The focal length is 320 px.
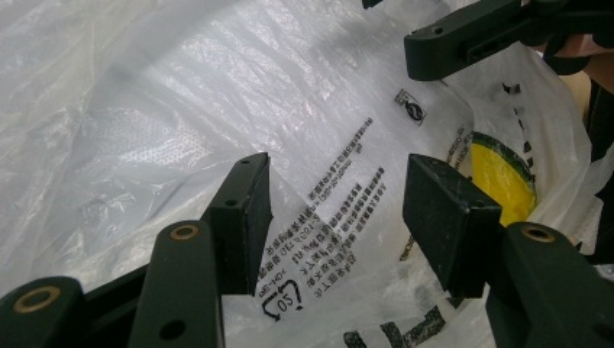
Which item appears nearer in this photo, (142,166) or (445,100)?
(142,166)

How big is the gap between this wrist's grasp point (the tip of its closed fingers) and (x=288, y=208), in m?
0.02

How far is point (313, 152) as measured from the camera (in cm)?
14.4

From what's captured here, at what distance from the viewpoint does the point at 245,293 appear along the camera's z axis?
76 mm

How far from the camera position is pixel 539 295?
0.05 meters

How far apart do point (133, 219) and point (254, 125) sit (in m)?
0.06

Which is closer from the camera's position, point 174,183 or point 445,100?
point 174,183

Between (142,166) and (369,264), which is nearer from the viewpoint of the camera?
(142,166)

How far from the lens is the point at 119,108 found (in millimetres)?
113

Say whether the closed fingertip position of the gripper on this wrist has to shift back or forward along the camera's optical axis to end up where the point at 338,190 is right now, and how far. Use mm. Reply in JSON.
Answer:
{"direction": "forward", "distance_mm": 32}

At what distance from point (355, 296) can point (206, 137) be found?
0.284ft

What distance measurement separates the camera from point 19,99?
101 mm

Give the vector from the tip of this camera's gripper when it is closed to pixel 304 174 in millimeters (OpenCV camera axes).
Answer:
(-11, -2, 27)

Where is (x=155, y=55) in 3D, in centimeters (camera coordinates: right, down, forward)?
(-6.1, -4.8, 12.6)

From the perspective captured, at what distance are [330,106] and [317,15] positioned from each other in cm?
5.6

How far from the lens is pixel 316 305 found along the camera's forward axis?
11.8 cm

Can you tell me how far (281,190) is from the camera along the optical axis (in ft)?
0.40

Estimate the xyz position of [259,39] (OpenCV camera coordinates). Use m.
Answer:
(-0.023, -0.065, 0.151)

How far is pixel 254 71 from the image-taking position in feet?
0.47

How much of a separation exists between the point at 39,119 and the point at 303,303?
10.9 cm

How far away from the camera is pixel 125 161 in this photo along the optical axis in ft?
0.36

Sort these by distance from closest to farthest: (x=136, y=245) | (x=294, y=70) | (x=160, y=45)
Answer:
(x=136, y=245)
(x=160, y=45)
(x=294, y=70)

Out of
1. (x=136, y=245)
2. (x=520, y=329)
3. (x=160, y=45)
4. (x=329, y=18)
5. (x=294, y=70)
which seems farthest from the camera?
(x=329, y=18)

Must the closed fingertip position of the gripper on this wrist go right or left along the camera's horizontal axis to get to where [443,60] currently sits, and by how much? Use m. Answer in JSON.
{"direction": "right", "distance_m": 0.041}

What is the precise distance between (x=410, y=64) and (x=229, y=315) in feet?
0.37

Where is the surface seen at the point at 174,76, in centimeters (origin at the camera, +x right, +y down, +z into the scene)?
(-5.4, -4.0, 12.7)

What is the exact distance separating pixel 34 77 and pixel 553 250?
0.505 feet
